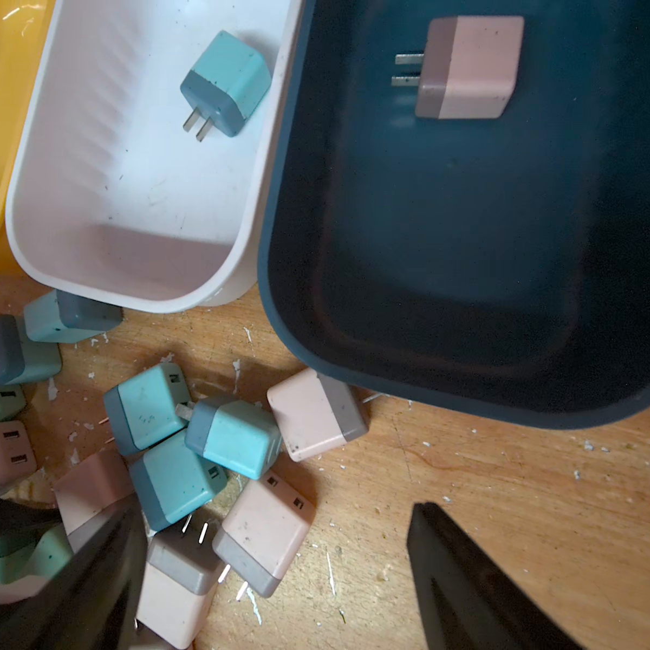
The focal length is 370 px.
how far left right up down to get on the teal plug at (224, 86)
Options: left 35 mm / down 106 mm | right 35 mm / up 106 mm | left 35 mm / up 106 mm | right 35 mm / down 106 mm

left 35 mm / up 106 mm

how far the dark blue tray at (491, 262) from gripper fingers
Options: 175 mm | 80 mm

175 mm

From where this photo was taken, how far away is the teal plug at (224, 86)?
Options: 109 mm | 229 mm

229 mm

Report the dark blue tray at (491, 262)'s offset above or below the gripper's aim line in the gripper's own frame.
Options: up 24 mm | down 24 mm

up 24 mm

